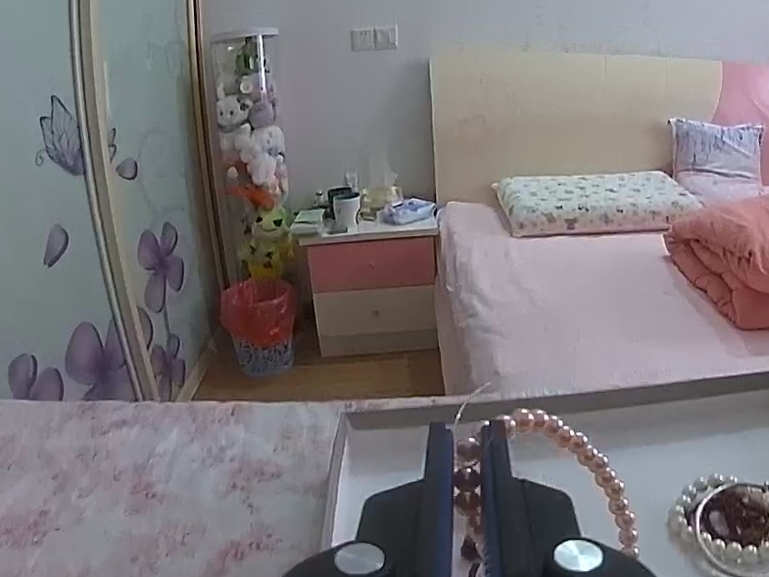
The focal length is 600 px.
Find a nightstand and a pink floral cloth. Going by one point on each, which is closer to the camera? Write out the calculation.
Nightstand: at (372, 275), depth ≈ 203.4 cm
Pink floral cloth: at (29, 527), depth ≈ 29.9 cm
Comparison: 29.9 < 203.4
Closer: pink floral cloth
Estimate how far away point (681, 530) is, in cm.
30.2
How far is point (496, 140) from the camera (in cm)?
220.5
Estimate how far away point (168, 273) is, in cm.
177.1
